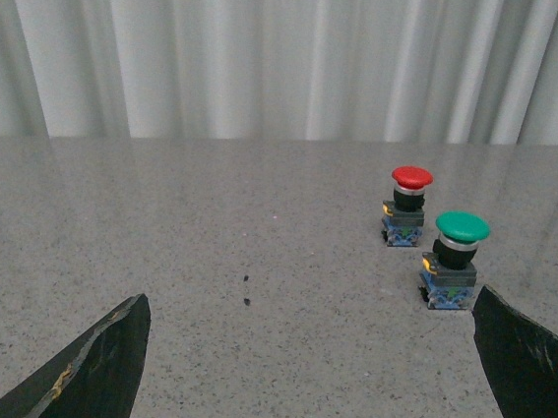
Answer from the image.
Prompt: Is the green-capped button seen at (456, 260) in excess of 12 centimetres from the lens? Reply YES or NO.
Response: YES

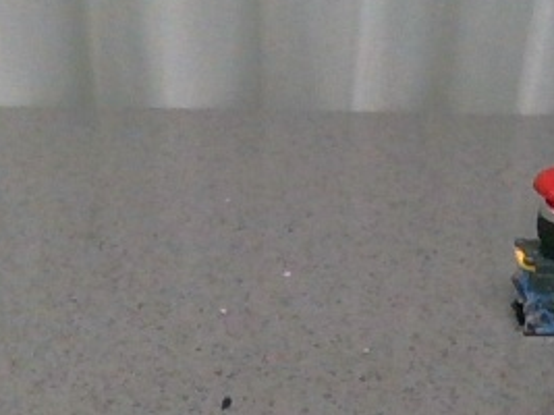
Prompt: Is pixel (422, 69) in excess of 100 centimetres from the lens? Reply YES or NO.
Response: NO

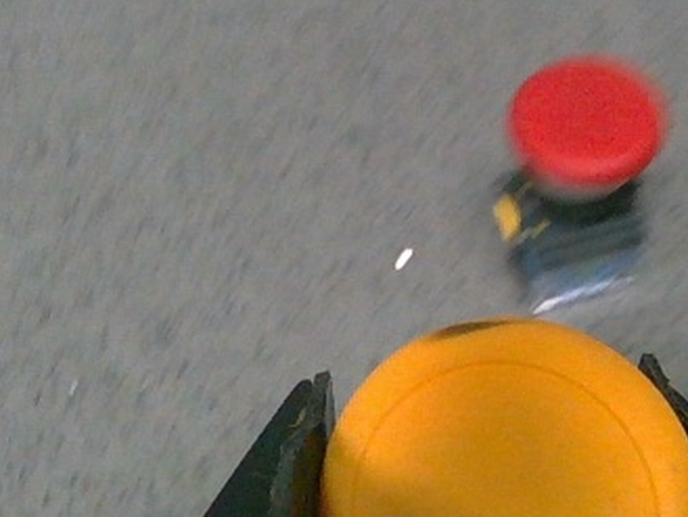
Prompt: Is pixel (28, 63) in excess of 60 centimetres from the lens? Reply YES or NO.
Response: NO

